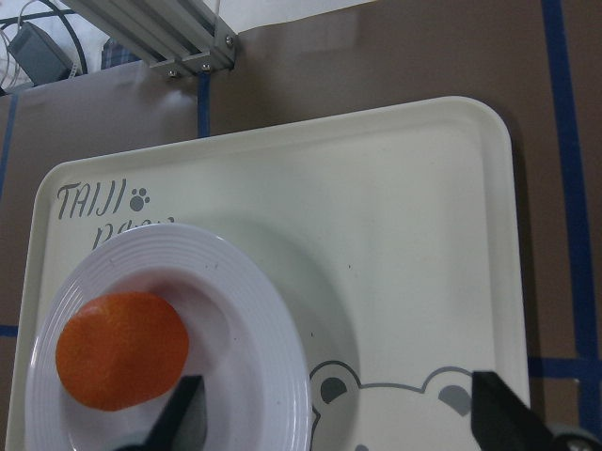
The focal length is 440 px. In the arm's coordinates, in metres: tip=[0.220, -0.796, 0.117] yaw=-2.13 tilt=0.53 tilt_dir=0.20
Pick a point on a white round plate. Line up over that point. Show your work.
White round plate: pixel (247, 356)
Spot straight below the gripper: (392, 367)
Gap right in the image ≈ -0.092 m
Gap up in the image ≈ 0.007 m
Image right, in the arm's axes = (cos(yaw), sin(yaw)) = (cos(-2.13), sin(-2.13)) = (-0.531, -0.848)
Image up, in the arm's axes = (-sin(yaw), cos(yaw)) = (0.848, -0.531)
Move = gap right × image right + gap up × image up = -0.092 × (-0.531, -0.848) + 0.007 × (0.848, -0.531) = (0.055, 0.074) m
Target = tip + move = (0.220, -0.796) + (0.055, 0.074) = (0.275, -0.722) m
Distance to move = √(0.055² + 0.074²) = 0.092 m
Lined up before moving (within 0.02 m)? 0.092 ≥ 0.02, so no
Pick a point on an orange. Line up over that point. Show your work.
Orange: pixel (122, 348)
Spot straight below the gripper: (392, 367)
Gap right in the image ≈ -0.138 m
Gap up in the image ≈ 0.014 m
Image right, in the arm's axes = (cos(yaw), sin(yaw)) = (cos(-2.13), sin(-2.13)) = (-0.531, -0.848)
Image up, in the arm's axes = (-sin(yaw), cos(yaw)) = (0.848, -0.531)
Move = gap right × image right + gap up × image up = -0.138 × (-0.531, -0.848) + 0.014 × (0.848, -0.531) = (0.085, 0.110) m
Target = tip + move = (0.220, -0.796) + (0.085, 0.110) = (0.305, -0.686) m
Distance to move = √(0.085² + 0.110²) = 0.139 m
Lined up before moving (within 0.02 m)? 0.139 ≥ 0.02, so no
